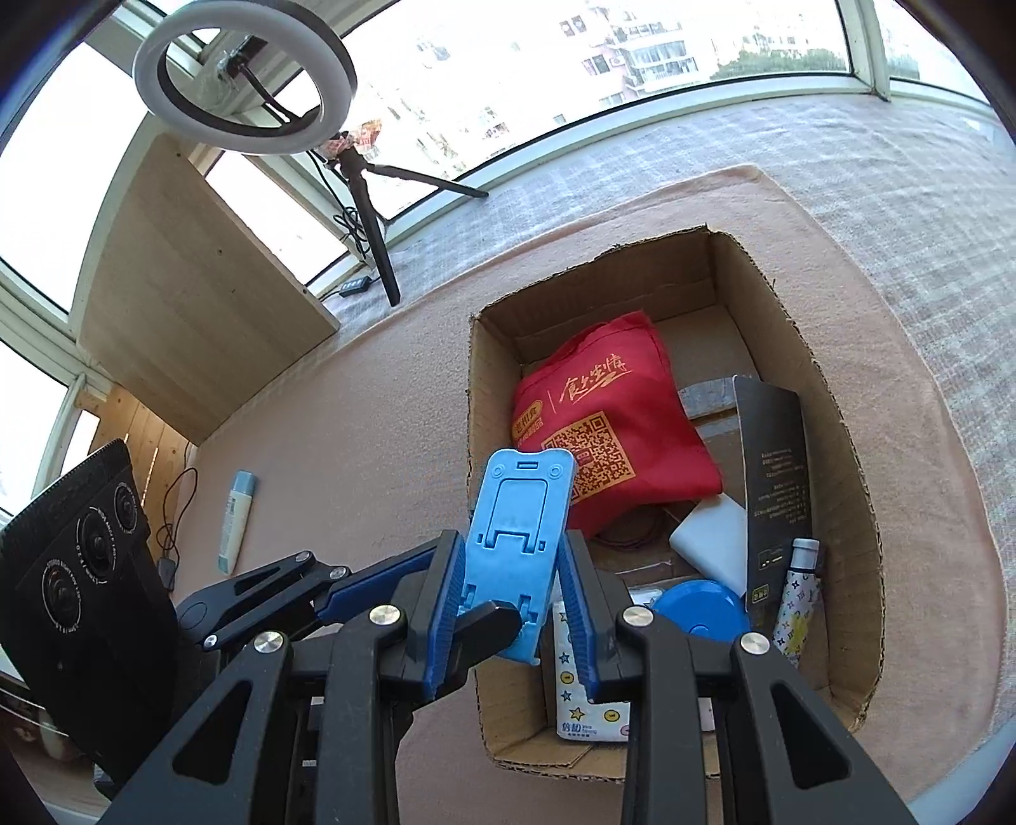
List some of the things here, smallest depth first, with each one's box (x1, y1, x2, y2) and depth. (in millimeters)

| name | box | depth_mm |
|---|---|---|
| white tube | [773, 538, 820, 667] | 126 |
| blue round lid | [652, 580, 750, 642] | 137 |
| white charger | [669, 494, 747, 597] | 157 |
| red fabric pouch | [511, 312, 722, 538] | 182 |
| cardboard box | [467, 227, 883, 781] | 223 |
| black tripod | [327, 145, 489, 307] | 332 |
| white tube | [218, 470, 257, 576] | 418 |

